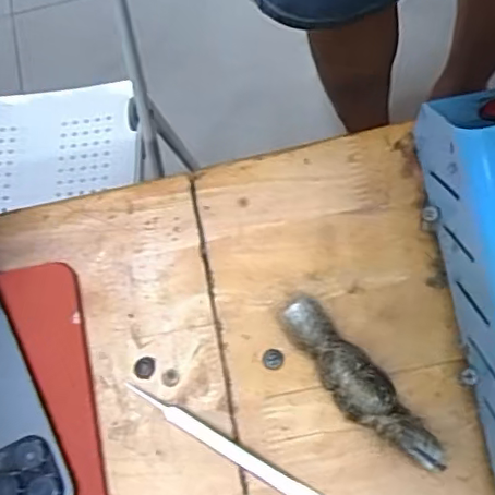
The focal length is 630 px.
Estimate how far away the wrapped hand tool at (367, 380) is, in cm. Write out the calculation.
Edges: (291, 297), (436, 471)
True span across the line of sight ~ 11.7 cm
Apparent span = sqrt((436 - 291)**2 + (471 - 297)**2) = 226 px
Distance = focal length * true span / apparent span = 630 * 11.7 / 226 = 32.6 cm
